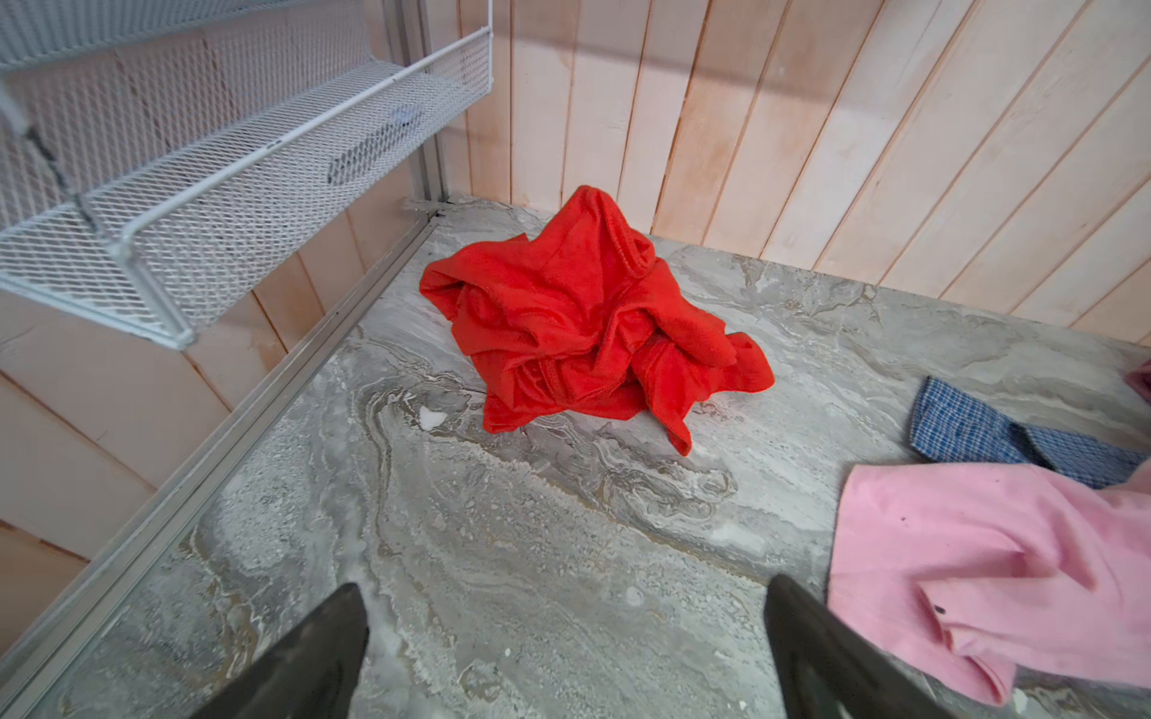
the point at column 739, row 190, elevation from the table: 5.5cm
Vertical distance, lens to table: 25.6cm
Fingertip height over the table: 15.2cm
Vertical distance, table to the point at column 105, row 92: 16.8cm
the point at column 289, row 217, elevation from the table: 13.7cm
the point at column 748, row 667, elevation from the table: 0.0cm
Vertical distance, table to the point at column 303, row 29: 17.0cm
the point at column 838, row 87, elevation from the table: 15.5cm
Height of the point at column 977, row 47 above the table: 19.5cm
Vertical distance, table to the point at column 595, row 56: 14.8cm
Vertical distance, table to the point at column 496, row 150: 4.4cm
